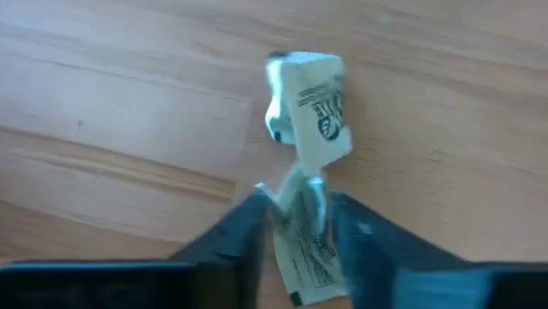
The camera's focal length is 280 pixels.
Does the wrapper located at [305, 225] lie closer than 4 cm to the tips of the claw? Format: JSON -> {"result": true}
